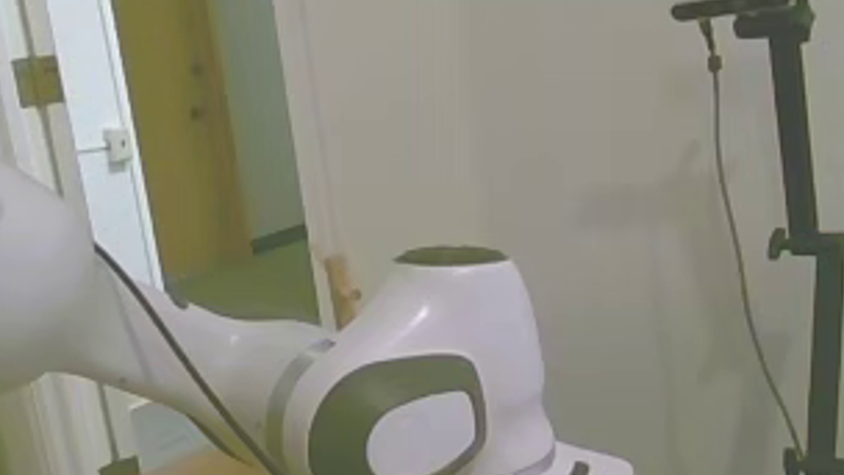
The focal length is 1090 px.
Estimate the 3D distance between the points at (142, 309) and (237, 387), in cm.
7.3
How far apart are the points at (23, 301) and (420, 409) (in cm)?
21.6
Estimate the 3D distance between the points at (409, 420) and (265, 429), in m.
0.087
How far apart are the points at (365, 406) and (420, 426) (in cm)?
3.5
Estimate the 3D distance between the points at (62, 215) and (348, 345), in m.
0.176
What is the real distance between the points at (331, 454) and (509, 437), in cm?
12.2
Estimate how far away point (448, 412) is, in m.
0.589
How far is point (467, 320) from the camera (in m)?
0.611
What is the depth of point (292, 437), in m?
0.583
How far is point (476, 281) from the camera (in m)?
0.613
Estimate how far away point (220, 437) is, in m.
0.664
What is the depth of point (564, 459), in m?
0.674
